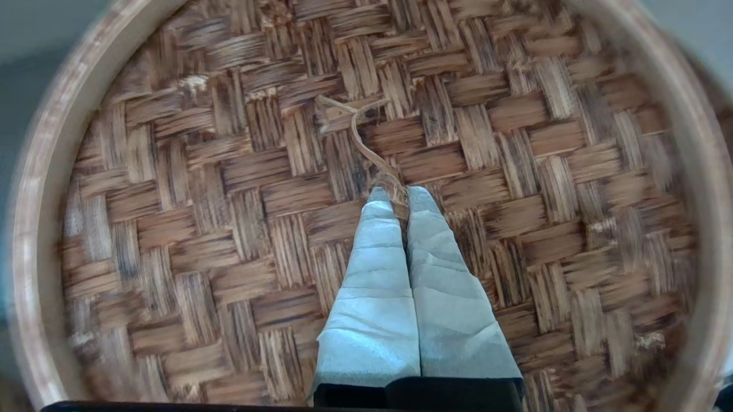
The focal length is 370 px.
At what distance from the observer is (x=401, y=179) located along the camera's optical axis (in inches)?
6.40

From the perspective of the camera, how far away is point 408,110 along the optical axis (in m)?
0.17

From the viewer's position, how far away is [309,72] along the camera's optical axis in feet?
0.57

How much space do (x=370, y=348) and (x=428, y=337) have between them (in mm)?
13

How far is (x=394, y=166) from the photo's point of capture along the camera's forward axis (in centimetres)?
16.3

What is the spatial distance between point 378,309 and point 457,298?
1.9 centimetres

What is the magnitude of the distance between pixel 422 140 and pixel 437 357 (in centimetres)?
10.6

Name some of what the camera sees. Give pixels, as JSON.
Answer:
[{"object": "weave", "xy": [399, 194]}]

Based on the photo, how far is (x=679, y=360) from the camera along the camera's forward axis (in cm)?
14.5

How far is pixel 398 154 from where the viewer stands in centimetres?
16.5

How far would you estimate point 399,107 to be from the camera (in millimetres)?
166

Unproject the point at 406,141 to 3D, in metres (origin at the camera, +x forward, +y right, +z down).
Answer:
(0.165, 0.017, -0.031)

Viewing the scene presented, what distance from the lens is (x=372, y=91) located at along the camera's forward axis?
0.17 meters

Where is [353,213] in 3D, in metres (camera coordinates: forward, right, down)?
(0.157, -0.006, 0.001)
